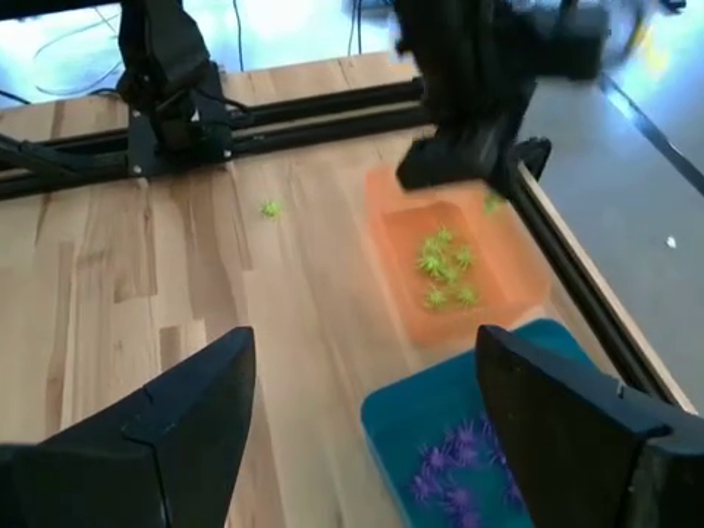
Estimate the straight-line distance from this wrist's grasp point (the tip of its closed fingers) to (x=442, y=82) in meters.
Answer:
0.24

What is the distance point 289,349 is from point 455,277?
0.18 meters

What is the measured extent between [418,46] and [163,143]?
1.241 feet

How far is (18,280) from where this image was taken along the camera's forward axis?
479 millimetres

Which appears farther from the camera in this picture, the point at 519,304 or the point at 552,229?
the point at 552,229

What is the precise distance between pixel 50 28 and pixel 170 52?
2.47 metres

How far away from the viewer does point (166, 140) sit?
0.55m

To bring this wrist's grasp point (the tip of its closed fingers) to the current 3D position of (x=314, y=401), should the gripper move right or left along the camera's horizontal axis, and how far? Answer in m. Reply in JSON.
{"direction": "left", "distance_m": 0.038}

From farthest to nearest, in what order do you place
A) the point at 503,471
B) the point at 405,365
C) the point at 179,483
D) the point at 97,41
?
the point at 97,41 → the point at 405,365 → the point at 503,471 → the point at 179,483

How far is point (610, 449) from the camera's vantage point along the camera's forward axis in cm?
6.5

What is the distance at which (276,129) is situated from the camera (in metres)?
0.62

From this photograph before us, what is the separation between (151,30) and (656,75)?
2.48m

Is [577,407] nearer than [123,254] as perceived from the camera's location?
Yes

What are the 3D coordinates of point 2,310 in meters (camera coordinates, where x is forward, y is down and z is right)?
(0.459, 0.047, -0.354)

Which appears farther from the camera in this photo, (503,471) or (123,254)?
(123,254)

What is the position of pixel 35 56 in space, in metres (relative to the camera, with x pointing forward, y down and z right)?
(2.141, -0.978, -1.489)

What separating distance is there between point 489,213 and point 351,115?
9.18 inches

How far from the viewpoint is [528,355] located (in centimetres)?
8.9

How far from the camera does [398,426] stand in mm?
405

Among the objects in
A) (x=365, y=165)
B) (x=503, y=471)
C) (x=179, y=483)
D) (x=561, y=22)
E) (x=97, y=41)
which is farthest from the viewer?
(x=97, y=41)

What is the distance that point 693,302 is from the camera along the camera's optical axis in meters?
1.51

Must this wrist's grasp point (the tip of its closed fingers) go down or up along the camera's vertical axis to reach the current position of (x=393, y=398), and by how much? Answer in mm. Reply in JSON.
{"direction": "down", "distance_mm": 88}

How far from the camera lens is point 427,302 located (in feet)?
1.57

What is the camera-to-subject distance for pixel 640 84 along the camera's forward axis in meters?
2.19

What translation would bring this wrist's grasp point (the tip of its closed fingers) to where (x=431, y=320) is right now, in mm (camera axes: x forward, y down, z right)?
(357, 36, 72)

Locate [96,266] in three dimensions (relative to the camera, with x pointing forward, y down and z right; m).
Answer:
(0.494, 0.002, -0.275)

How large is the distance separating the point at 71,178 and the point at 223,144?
0.19m
